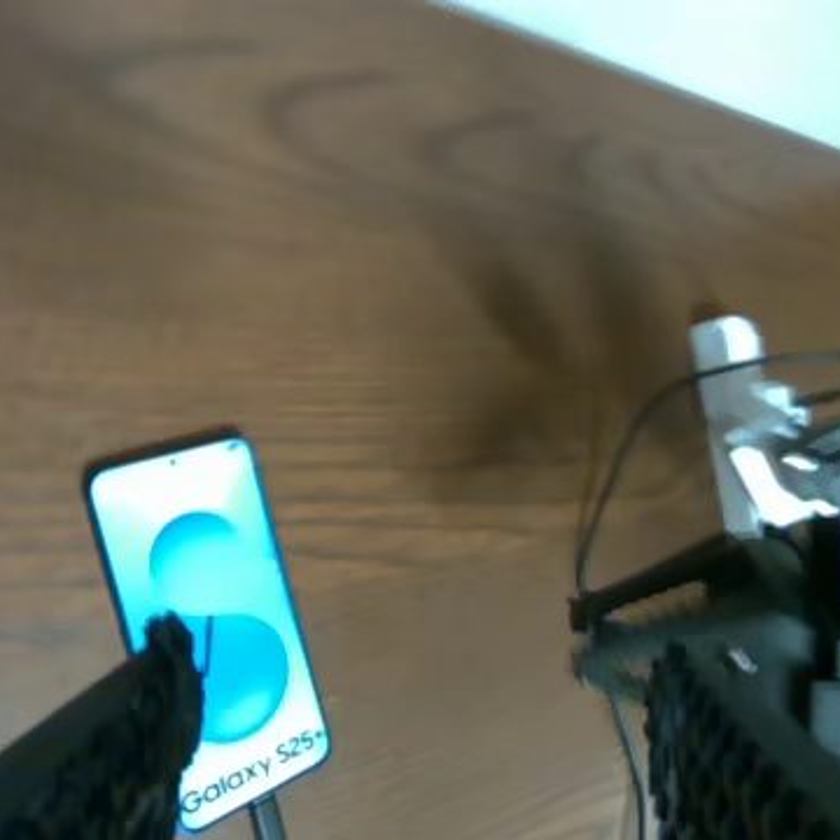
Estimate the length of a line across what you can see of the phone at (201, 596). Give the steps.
True size ~ 16.2 cm
Endpoints: (160, 443), (256, 799)
Size in pixels = sqrt((256 - 160)**2 + (799 - 443)**2) = 369 px
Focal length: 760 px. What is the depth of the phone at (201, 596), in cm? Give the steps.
Distance = focal length * true size / size in pixels = 760 * 16.2 / 369 = 33.4 cm
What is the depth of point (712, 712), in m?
0.082
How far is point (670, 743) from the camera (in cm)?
9.4
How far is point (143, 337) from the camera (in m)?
0.337
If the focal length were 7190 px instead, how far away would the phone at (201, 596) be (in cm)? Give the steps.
Distance = focal length * true size / size in pixels = 7190 * 16.2 / 369 = 315.7 cm
